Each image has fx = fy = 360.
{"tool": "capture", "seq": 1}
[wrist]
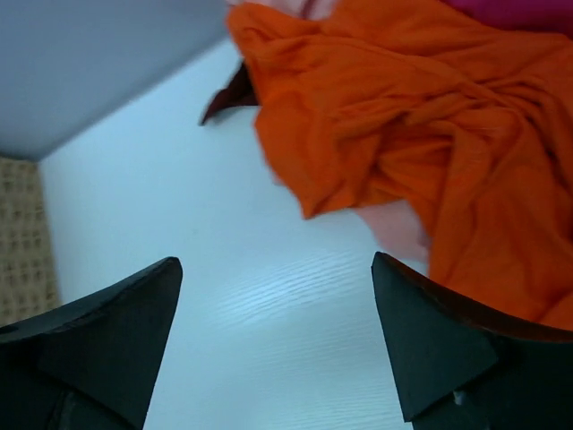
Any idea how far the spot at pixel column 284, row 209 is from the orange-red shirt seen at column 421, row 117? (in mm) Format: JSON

{"value_mm": 171}

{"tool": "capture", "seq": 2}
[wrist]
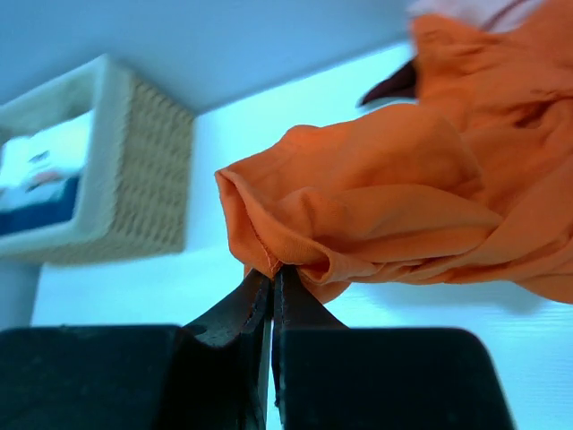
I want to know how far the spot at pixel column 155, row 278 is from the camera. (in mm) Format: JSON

{"value_mm": 578}

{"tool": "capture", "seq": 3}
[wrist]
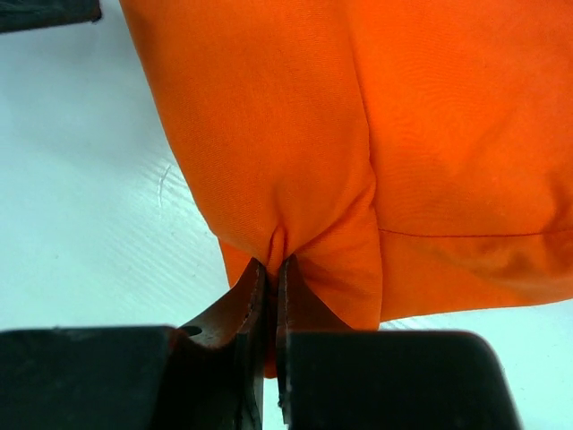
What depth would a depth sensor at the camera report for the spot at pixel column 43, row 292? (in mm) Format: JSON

{"value_mm": 205}

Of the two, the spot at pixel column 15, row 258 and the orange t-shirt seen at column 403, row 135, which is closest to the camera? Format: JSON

{"value": "orange t-shirt seen at column 403, row 135"}

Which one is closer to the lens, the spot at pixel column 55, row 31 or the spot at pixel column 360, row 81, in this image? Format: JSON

{"value": "spot at pixel column 360, row 81"}

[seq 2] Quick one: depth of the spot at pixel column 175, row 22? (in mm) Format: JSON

{"value_mm": 450}

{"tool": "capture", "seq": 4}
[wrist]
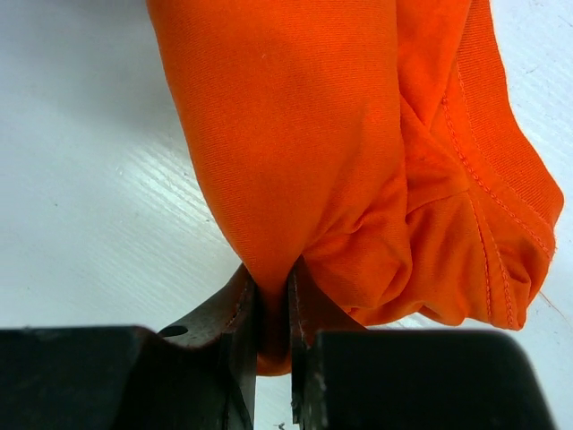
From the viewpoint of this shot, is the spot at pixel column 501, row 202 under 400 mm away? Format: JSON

{"value": true}

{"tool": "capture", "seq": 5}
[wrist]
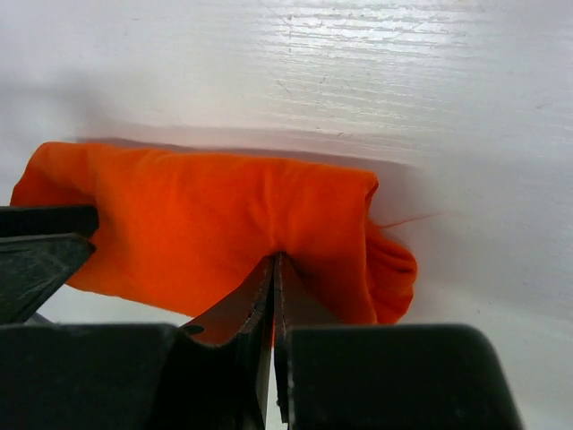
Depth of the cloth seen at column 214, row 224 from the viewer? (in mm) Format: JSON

{"value_mm": 153}

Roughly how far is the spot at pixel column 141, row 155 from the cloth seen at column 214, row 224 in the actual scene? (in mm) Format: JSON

{"value_mm": 59}

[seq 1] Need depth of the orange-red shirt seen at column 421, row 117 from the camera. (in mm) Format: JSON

{"value_mm": 229}

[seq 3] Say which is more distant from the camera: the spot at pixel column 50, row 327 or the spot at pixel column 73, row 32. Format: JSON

{"value": "spot at pixel column 50, row 327"}

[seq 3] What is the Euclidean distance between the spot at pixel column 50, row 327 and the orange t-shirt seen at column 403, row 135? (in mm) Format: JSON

{"value_mm": 224}

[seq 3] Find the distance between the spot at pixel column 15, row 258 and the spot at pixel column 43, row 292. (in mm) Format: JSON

{"value_mm": 25}

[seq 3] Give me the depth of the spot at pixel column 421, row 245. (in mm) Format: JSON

{"value_mm": 158}

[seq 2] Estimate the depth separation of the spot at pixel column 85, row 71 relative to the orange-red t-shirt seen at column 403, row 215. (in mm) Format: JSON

{"value_mm": 345}

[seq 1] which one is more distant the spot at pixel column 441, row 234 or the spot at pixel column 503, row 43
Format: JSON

{"value": "spot at pixel column 441, row 234"}

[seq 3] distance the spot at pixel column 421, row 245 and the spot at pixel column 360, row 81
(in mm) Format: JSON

{"value_mm": 76}

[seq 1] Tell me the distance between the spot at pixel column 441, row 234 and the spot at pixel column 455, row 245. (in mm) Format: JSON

{"value_mm": 12}

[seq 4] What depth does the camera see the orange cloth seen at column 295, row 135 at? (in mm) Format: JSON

{"value_mm": 120}

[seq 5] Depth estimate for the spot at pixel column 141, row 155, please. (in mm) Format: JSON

{"value_mm": 177}

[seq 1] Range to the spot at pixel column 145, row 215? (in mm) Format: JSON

{"value_mm": 435}

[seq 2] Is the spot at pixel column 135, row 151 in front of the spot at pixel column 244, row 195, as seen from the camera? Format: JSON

{"value": false}

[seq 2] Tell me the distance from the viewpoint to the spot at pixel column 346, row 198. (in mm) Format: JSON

{"value_mm": 147}

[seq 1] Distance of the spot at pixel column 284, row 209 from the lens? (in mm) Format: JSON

{"value_mm": 362}

